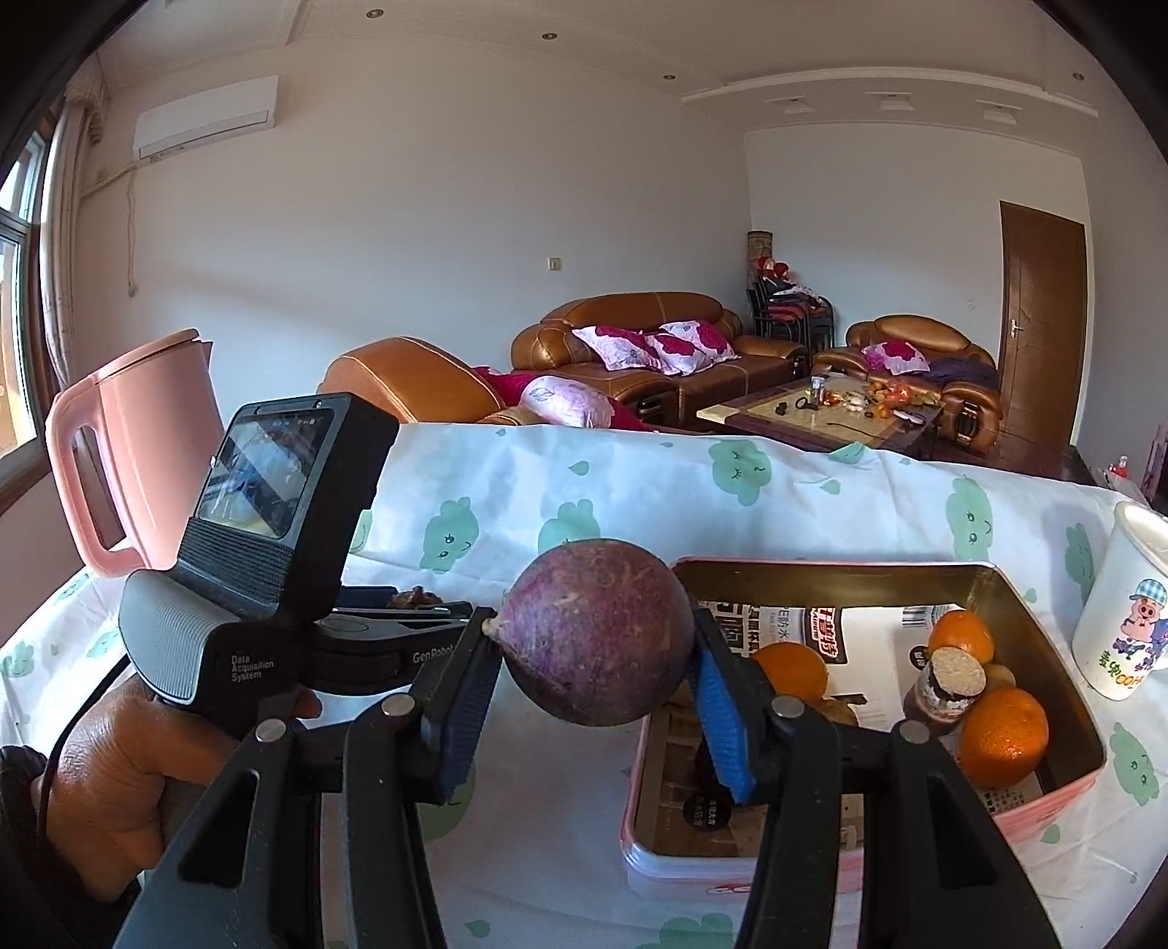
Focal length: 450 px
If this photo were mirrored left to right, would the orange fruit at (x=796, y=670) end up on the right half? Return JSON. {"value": "no"}
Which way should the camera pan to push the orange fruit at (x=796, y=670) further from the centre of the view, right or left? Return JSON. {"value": "left"}
